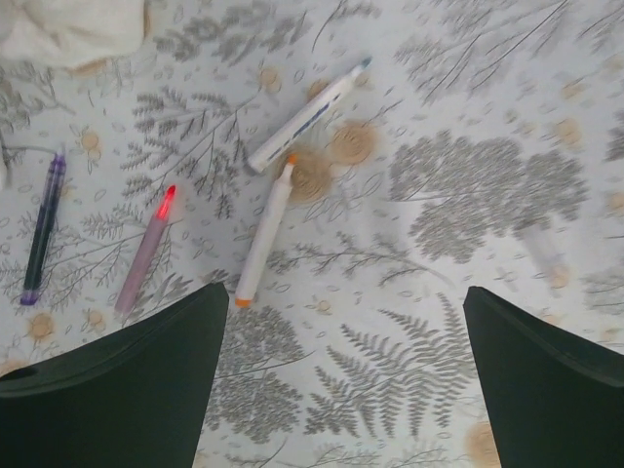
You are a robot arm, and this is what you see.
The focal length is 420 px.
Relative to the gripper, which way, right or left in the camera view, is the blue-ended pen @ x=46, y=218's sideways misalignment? Left.
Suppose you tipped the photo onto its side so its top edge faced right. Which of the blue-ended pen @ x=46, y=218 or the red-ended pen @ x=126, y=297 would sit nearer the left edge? The red-ended pen.
